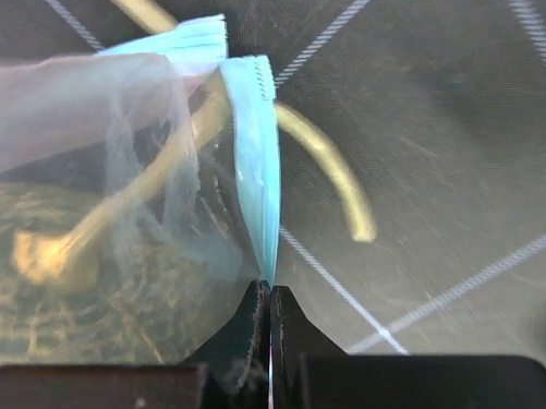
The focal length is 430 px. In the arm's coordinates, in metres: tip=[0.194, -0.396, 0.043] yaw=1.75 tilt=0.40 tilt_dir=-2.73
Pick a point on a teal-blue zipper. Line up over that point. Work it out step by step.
Teal-blue zipper: at (249, 77)
Spot straight below the gripper: (277, 253)
Gap right in the image ≈ -0.008 m
Gap up in the image ≈ 0.069 m
Image right, in the arm's axes = (cos(yaw), sin(yaw)) = (cos(1.75), sin(1.75)) = (-0.178, 0.984)
Image up, in the arm's axes = (-sin(yaw), cos(yaw)) = (-0.984, -0.178)
Move = gap right × image right + gap up × image up = -0.008 × (-0.178, 0.984) + 0.069 × (-0.984, -0.178) = (-0.066, -0.020) m
Goal = tip + move = (0.194, -0.396) + (-0.066, -0.020) = (0.128, -0.416) m
Distance to move = √((-0.066)² + (-0.020)²) = 0.069 m
Lined up before moving (within 0.02 m)? 0.069 ≥ 0.02, so no
